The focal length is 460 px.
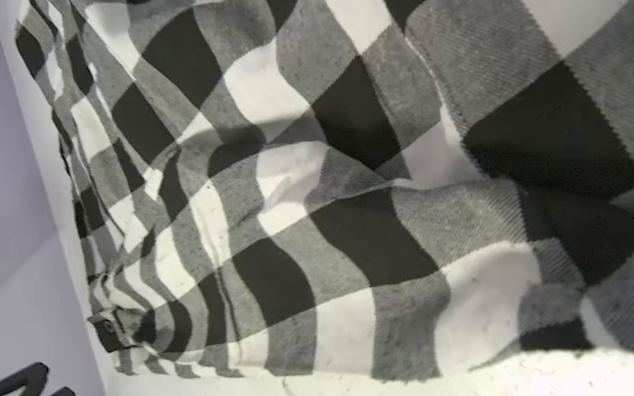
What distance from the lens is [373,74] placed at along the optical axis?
0.614ft

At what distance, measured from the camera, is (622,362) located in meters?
0.14

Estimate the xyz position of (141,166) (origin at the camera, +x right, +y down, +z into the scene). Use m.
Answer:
(-0.120, -0.020, 0.334)

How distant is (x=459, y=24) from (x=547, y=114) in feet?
0.13

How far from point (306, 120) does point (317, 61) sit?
0.03 m

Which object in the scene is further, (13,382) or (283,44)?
(13,382)

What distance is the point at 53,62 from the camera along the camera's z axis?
1.497ft

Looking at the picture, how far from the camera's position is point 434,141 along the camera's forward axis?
17.1cm

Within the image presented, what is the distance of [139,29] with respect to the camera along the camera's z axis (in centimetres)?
26.0

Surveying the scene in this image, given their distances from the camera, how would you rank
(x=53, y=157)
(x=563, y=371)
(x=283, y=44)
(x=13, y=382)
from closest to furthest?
(x=563, y=371) → (x=283, y=44) → (x=13, y=382) → (x=53, y=157)

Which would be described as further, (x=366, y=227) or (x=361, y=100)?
(x=361, y=100)

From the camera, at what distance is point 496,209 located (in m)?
0.14

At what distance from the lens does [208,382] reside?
0.39m

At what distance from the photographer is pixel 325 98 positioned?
209mm

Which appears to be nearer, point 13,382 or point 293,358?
point 293,358

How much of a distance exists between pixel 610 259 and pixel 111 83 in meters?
0.29

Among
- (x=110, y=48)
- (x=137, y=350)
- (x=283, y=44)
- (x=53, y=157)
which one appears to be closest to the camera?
(x=283, y=44)

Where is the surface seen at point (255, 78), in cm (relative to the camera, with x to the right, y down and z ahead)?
(-2.9, -5.5, 23.2)

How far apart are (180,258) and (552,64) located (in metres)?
0.25

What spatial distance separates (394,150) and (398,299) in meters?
0.06

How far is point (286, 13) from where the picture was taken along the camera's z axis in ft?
0.71

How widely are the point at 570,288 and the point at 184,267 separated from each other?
246mm

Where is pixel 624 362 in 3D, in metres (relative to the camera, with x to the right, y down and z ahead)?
(0.096, 0.048, 0.135)
